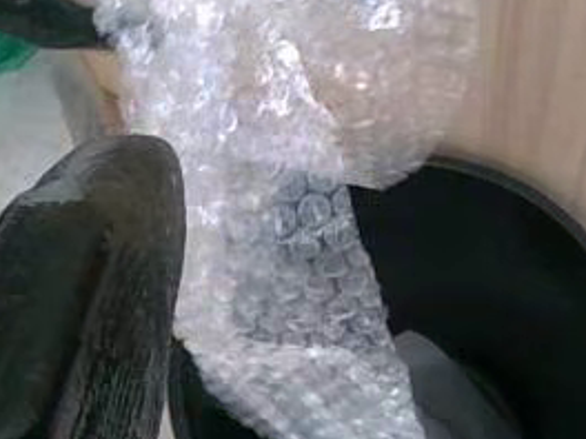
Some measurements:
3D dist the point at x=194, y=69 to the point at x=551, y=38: 303 millimetres
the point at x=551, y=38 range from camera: 485 millimetres
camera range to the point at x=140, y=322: 75 millimetres
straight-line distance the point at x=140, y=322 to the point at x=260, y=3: 177 millimetres
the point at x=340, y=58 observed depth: 254 millimetres
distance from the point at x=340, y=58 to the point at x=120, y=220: 187 millimetres
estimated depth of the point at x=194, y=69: 239 millimetres
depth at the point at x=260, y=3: 239 millimetres
